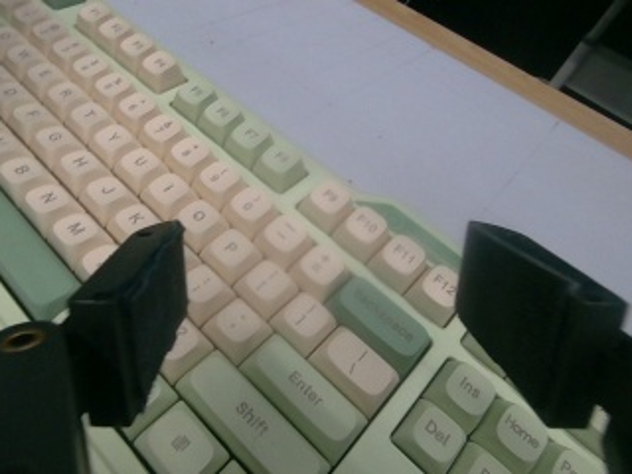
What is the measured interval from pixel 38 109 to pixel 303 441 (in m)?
0.175

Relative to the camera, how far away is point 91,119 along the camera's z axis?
0.602 feet

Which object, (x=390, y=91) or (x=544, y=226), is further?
(x=390, y=91)

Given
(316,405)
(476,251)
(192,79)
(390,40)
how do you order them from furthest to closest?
(390,40)
(192,79)
(316,405)
(476,251)

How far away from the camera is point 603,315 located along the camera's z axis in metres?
0.070

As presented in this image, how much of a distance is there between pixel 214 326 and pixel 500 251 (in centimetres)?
9.2

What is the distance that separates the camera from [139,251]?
0.079m

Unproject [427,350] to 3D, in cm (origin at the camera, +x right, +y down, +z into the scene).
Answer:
(4.0, 4.1, 15.7)

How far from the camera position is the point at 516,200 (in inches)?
10.73

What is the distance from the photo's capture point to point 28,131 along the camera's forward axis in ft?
0.574

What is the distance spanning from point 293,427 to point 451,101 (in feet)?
0.912

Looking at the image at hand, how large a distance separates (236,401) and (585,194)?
10.74 inches

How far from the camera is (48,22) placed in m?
0.214

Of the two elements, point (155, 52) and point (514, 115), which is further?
point (514, 115)

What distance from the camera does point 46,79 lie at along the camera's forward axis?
19.3 centimetres

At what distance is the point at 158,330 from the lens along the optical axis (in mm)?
78

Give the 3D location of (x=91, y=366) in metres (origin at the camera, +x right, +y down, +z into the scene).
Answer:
(-0.036, 0.021, 0.066)
